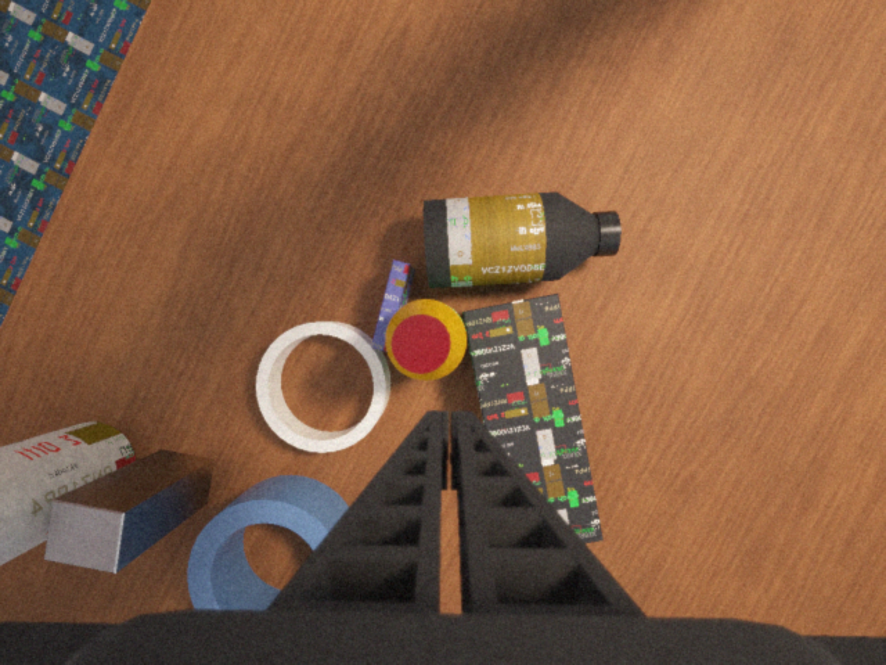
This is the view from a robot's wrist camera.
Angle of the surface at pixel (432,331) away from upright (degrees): 90 degrees
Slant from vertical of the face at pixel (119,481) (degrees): 0 degrees
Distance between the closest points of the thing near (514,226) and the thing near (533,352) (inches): 0.4 in
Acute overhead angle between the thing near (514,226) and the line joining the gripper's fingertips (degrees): 4 degrees
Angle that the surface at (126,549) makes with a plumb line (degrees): 0 degrees
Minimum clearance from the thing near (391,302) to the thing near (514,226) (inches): 0.5 in
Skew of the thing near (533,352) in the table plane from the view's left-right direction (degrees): 79 degrees
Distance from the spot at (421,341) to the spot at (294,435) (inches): 6.0 in
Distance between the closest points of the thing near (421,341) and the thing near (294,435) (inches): 0.7 in
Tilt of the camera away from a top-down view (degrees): 3 degrees
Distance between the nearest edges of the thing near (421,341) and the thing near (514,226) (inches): 0.4 in
